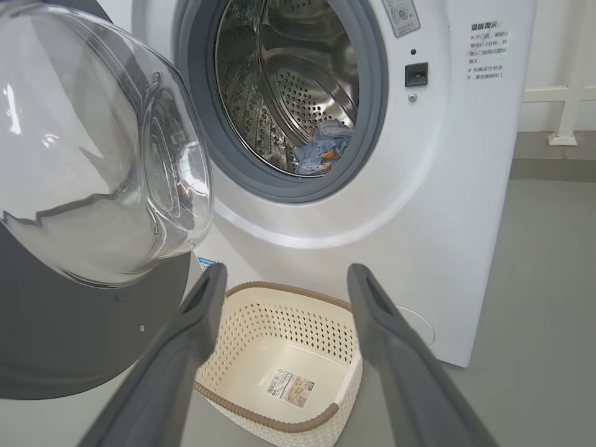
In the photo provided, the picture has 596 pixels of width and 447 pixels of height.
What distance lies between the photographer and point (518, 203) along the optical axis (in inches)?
33.35

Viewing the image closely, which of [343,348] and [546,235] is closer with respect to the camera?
[343,348]

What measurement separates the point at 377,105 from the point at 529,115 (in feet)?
2.661

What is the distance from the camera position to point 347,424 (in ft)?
1.435

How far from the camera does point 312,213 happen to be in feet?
1.549

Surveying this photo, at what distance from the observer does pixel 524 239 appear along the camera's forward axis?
72.6 cm

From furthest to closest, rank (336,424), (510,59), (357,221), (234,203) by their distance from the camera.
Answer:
(234,203)
(357,221)
(336,424)
(510,59)

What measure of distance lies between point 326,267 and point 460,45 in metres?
0.335

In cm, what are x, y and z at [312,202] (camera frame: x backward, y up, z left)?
(-46.4, 3.2, -2.1)

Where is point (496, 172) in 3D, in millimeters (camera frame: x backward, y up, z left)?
(-301, 48, -189)

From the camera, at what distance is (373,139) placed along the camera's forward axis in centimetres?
35.9

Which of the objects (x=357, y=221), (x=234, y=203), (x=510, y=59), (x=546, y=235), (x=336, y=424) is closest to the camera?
(x=510, y=59)

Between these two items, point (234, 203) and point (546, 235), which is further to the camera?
point (546, 235)

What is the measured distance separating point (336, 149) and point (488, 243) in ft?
0.883

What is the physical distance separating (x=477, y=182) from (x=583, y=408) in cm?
36.6

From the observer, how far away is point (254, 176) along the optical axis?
0.497 m

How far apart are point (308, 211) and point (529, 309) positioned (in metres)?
0.443

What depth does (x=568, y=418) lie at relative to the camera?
40.6 cm

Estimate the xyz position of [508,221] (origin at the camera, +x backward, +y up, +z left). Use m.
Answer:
(-0.789, 0.005, -0.525)

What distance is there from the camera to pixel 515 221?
2.600 feet

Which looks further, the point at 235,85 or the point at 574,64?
the point at 574,64

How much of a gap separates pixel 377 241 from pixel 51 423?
2.255 feet

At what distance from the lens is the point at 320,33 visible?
1.943ft
